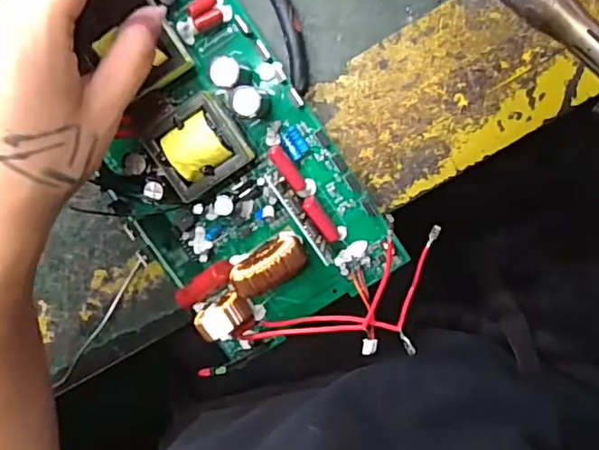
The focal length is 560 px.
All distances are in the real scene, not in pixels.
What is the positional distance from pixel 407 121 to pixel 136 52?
15.2 centimetres

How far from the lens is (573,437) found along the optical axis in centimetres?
34.3

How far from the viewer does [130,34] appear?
0.261 metres

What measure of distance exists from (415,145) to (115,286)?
203mm

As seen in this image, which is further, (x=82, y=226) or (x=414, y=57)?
(x=82, y=226)

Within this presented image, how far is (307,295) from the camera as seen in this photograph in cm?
35.1

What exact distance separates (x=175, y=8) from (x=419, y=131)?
157mm

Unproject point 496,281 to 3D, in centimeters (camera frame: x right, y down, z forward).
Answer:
(16.6, 4.7, 45.7)

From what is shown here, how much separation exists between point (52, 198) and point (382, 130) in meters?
0.177

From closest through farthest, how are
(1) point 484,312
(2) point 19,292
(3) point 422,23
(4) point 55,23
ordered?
1. (4) point 55,23
2. (2) point 19,292
3. (3) point 422,23
4. (1) point 484,312

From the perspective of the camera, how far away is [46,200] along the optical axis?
0.249 meters

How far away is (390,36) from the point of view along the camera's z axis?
315 mm

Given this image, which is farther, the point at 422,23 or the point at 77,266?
the point at 77,266

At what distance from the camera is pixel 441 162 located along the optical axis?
325 mm

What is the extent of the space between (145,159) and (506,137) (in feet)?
0.678

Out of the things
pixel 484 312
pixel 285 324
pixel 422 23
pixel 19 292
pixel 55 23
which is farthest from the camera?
pixel 484 312

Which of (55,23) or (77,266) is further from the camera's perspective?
(77,266)

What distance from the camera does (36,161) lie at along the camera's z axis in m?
0.239

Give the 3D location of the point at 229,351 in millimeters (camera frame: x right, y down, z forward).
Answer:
(-42, 78, 359)

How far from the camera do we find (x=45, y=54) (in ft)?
0.726

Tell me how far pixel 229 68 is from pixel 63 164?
95mm

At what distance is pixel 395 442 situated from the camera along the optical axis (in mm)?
317

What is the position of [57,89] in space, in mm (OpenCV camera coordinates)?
(-94, -54, 229)
